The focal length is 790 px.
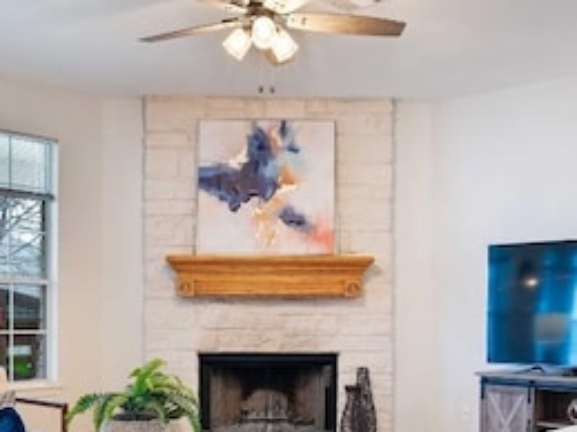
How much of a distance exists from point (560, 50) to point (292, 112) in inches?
81.8

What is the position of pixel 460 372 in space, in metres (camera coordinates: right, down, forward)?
(1.37, 1.26, 6.26)

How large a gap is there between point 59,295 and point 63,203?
718mm

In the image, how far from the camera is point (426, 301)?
6469mm

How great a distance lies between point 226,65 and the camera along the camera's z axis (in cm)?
570

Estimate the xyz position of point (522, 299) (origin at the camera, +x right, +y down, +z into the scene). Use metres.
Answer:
(1.68, 0.61, 5.68)

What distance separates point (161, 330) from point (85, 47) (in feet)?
7.35

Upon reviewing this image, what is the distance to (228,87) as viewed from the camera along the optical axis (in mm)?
6224

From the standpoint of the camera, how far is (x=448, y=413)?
247 inches

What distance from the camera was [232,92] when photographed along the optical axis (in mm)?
6345

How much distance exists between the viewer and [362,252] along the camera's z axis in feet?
21.1

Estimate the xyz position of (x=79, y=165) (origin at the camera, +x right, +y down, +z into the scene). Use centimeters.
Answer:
(-167, -38, 637)

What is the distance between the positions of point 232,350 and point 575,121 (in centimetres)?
310

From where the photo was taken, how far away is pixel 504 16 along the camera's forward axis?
480cm

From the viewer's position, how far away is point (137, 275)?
6398 mm

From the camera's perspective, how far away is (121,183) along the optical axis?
21.3 feet

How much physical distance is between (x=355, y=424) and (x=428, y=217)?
1821 millimetres

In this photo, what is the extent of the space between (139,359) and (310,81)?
2552 mm
